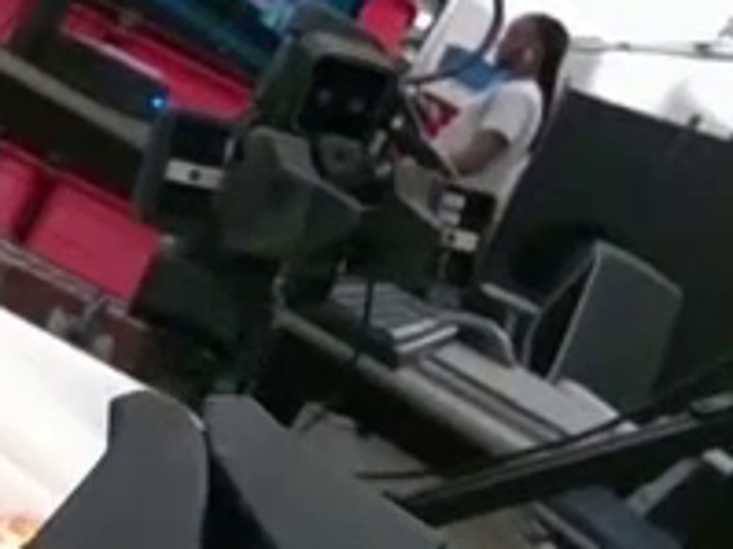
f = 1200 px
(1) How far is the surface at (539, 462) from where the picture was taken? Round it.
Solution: 0.80 m.
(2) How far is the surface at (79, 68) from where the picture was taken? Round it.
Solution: 1.27 m.
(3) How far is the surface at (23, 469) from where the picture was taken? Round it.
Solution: 0.58 m.
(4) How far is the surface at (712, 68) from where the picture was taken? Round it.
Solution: 4.93 m.
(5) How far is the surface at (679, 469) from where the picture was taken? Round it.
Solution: 0.86 m.
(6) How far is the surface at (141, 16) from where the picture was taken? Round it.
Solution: 1.34 m.
